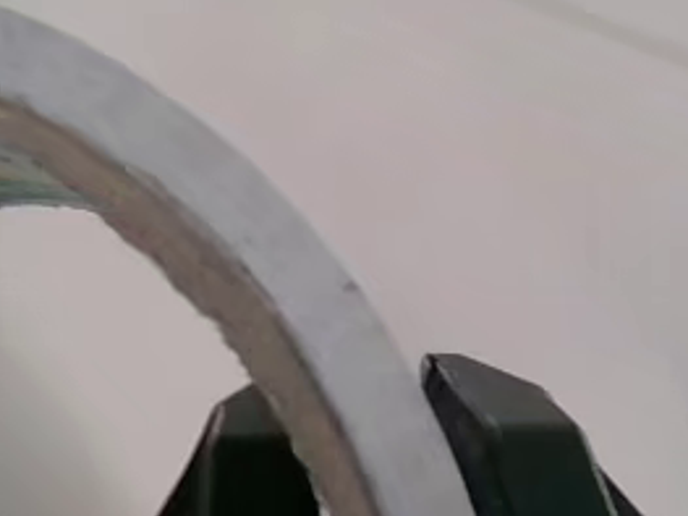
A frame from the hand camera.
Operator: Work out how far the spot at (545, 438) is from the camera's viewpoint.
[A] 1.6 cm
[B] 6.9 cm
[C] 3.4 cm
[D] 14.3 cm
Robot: [B] 6.9 cm
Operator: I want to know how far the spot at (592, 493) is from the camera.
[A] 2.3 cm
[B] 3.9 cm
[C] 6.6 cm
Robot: [C] 6.6 cm
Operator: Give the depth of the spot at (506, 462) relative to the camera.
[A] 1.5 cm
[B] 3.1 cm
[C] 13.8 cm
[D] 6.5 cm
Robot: [D] 6.5 cm
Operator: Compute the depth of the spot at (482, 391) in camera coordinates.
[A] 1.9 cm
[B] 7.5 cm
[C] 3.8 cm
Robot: [B] 7.5 cm
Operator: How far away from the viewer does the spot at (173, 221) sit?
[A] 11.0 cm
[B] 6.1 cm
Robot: [B] 6.1 cm
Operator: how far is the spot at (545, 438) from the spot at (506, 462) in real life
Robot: 0.5 cm.
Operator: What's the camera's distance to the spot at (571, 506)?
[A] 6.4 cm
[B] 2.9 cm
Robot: [A] 6.4 cm
